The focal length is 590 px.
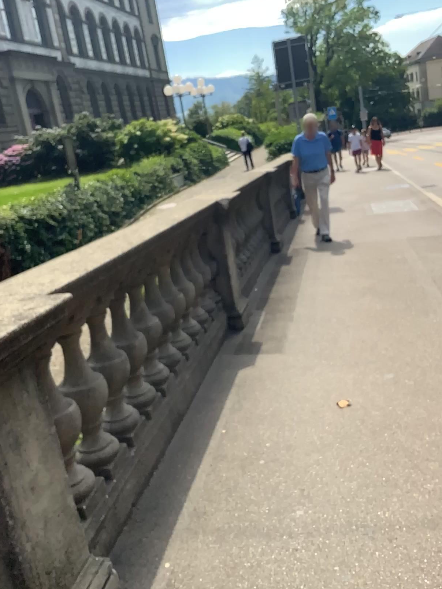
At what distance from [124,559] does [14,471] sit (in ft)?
2.52

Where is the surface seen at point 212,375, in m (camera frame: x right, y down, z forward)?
(-0.05, 0.51, 3.78)

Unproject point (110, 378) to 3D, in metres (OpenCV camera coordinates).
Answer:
(-0.48, 0.36, 2.59)

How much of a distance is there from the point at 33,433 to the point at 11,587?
400 mm

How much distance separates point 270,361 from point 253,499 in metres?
1.50

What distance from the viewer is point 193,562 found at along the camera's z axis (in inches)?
83.8

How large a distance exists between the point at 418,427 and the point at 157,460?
125 cm

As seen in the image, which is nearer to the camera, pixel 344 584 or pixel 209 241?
pixel 344 584

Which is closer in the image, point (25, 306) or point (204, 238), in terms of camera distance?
point (25, 306)

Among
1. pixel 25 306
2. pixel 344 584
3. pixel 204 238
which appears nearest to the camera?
pixel 25 306

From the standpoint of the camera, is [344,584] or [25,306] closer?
[25,306]

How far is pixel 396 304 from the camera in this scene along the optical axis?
4.61m

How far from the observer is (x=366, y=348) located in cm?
387

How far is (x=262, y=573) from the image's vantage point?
2038mm

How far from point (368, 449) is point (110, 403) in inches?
46.5

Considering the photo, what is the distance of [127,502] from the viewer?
244cm

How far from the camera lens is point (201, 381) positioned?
3.70m

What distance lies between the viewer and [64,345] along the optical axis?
2.17 m

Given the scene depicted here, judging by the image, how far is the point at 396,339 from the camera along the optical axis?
3936mm

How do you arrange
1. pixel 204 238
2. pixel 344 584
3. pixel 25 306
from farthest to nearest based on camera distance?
pixel 204 238
pixel 344 584
pixel 25 306

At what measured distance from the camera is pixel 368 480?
97.7 inches

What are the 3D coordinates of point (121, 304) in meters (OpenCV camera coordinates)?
(-0.46, 0.04, 2.73)

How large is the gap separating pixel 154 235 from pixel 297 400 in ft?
3.95
